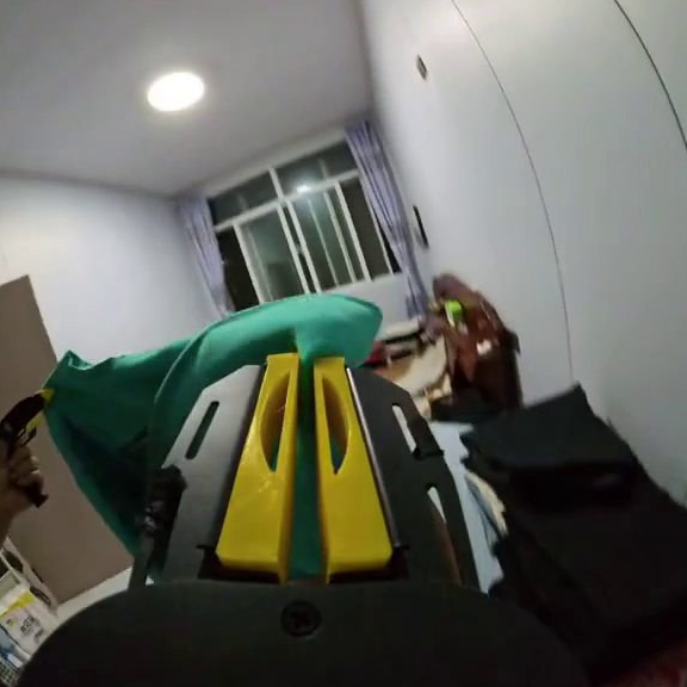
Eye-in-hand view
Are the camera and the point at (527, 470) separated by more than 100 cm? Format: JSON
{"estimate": false}
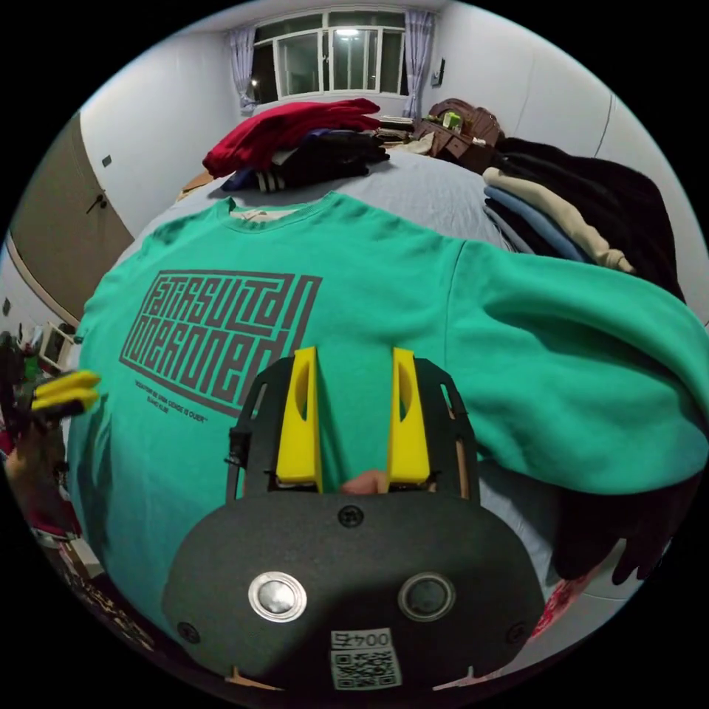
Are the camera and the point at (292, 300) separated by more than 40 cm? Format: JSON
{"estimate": false}
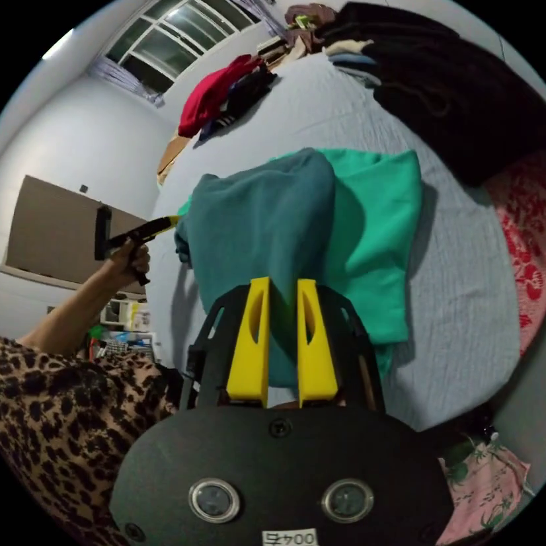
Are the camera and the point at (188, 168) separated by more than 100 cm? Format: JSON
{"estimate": false}
